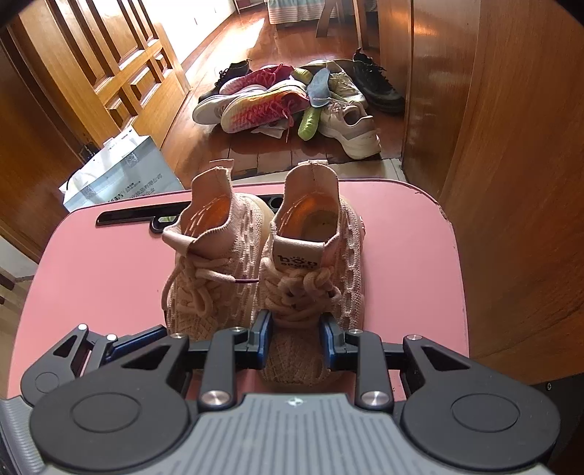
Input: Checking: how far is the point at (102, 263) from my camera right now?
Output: about 0.276m
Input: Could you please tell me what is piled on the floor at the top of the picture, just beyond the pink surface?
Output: It is a pile of assorted shoes.
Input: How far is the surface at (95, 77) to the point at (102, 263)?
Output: about 0.624m
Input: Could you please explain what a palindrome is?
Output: A palindrome is a word or phrase that reads the same backwards as forwards, such as "level".
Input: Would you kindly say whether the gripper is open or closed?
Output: It looks open.
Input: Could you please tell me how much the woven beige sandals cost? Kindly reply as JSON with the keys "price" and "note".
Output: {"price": null, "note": "I'm sorry, but the price can't be told from the photo."}
